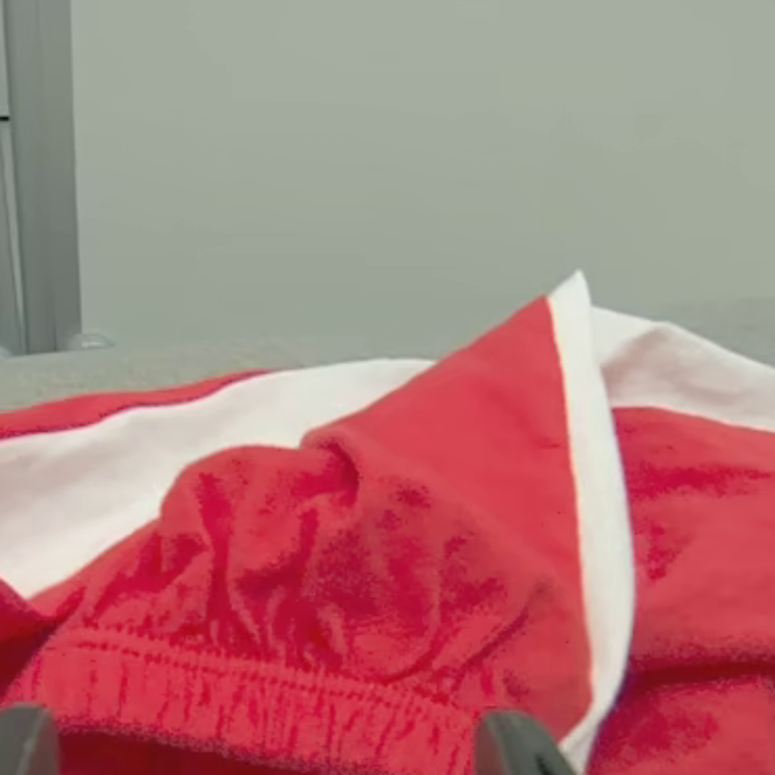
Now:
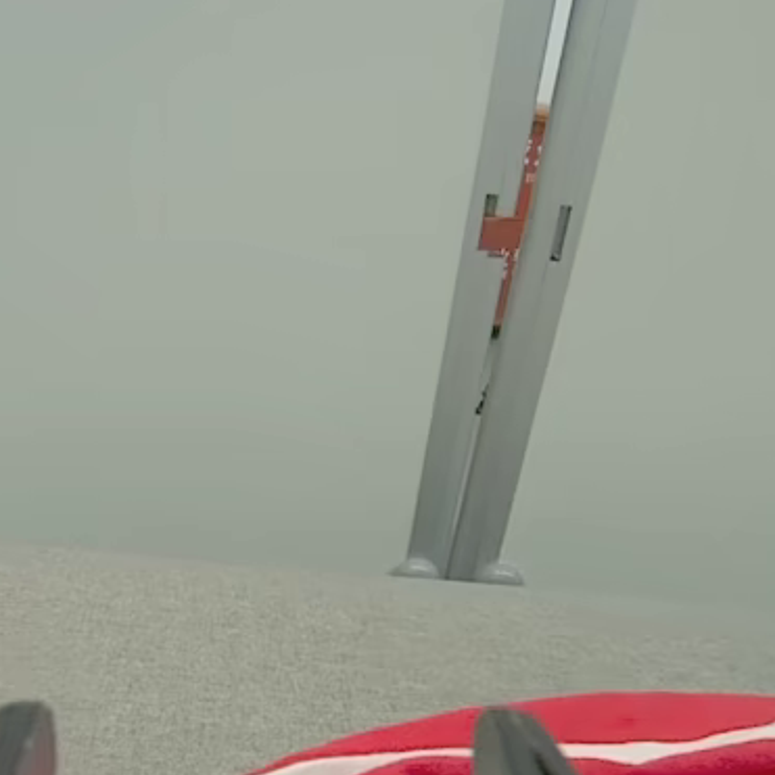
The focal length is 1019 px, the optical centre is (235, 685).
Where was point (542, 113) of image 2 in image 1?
out of view
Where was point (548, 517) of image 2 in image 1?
[124, 254]
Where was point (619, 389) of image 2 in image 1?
[168, 76]
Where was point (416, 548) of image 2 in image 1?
out of view
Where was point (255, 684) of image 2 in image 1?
out of view
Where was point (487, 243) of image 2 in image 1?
out of view
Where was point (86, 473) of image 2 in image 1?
out of view
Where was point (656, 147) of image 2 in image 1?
out of view
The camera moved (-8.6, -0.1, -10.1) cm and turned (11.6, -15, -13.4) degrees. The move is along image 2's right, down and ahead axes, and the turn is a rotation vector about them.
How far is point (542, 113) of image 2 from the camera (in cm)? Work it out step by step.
Same point in image 1: out of view, so can't triangulate
Depth by eye: about 63.8 cm
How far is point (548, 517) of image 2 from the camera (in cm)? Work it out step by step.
Same point in image 1: (124, 254)
Lens distortion: small
With the camera's turn undone = (124, 254) rotated by (-11.6, 15, 13.4) degrees = (465, 492)
Disparity in x = 465 - 548 = -83 px
Pixels from centre = 465 - 235 = 230 px
Depth = (focal length * move right - pixels from centre * move ahead) / disparity = (1019 * (-8.6) - 230 * (-10.1)) / (-83) = (-8763.4 - (-2323)) / (-83) = -6440.4 / (-83) = 77.6 cm
